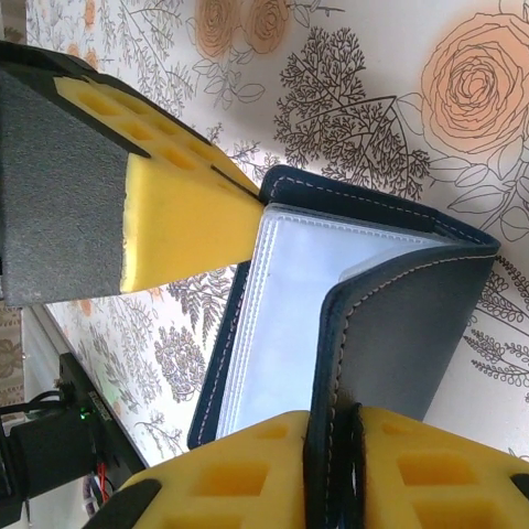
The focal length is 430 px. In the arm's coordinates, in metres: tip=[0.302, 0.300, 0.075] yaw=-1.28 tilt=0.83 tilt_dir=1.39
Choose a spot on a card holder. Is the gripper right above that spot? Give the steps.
Card holder: at (402, 331)
Where the gripper would land: (418, 385)
Error right in the image ≈ 0.008 m, ignoring height (the point only appears left of the landing spot because of the viewpoint)
Error up in the image ≈ 0.021 m
Image right, in the arm's axes = (cos(yaw), sin(yaw)) = (cos(-1.28), sin(-1.28)) = (0.287, -0.958)
Image up, in the arm's axes = (-sin(yaw), cos(yaw)) = (0.958, 0.287)
Move = error right × image right + error up × image up = 0.008 × (0.287, -0.958) + 0.021 × (0.958, 0.287) = (0.022, -0.002) m
New position = tip + move = (0.302, 0.300) + (0.022, -0.002) = (0.324, 0.298) m
Distance to move = √(0.022² + (-0.002)²) = 0.022 m
Lined up (within 0.02 m)? 0.022 ≥ 0.02, so no
